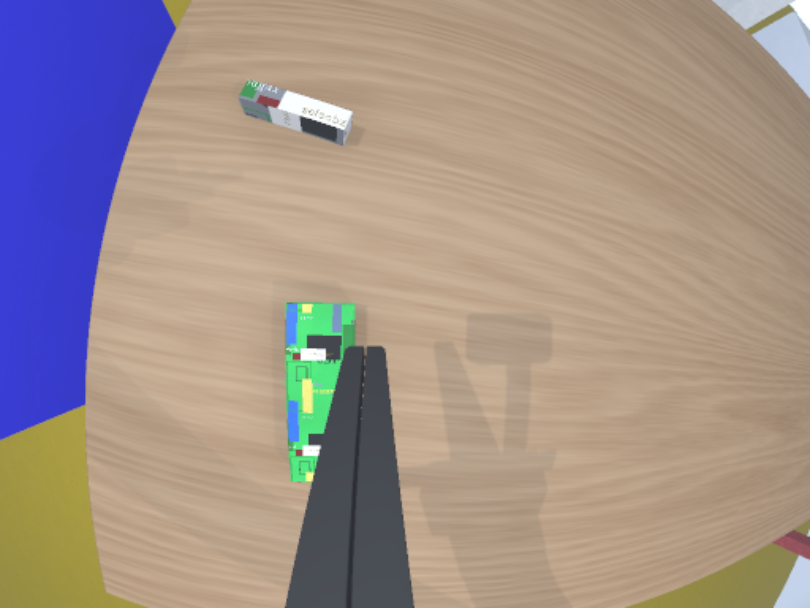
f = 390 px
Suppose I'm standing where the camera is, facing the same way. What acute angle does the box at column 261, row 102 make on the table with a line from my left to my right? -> 19 deg
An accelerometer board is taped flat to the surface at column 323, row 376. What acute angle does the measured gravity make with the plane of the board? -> 90 deg
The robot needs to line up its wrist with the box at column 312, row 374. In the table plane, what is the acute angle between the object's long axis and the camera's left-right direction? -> 89 deg
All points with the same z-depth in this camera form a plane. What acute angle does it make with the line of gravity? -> 80 deg
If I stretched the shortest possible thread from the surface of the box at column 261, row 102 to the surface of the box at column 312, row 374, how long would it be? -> 10.6 cm
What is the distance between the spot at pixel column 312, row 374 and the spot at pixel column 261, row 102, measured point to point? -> 17.1 cm
